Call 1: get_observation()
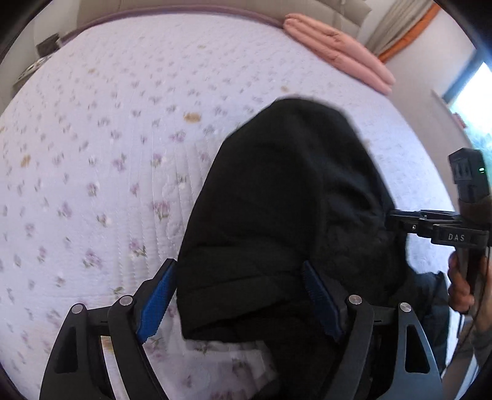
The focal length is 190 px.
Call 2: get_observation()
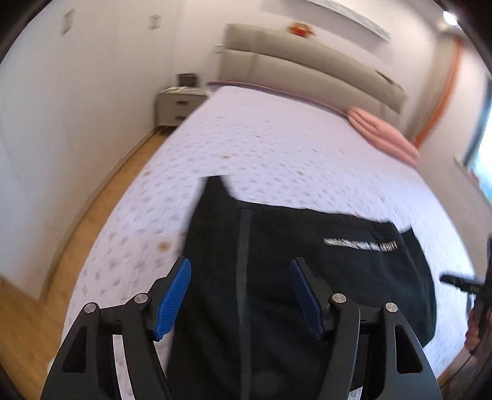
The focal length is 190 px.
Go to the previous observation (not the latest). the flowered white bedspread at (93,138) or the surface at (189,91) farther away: the surface at (189,91)
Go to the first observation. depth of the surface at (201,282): 0.101 metres
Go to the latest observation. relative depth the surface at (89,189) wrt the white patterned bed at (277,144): 0.235 metres
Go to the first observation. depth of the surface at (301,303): 0.102 metres
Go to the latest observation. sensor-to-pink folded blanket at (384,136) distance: 1.060 metres
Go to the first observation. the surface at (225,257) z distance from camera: 0.109 metres
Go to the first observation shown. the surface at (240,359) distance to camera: 0.098 metres
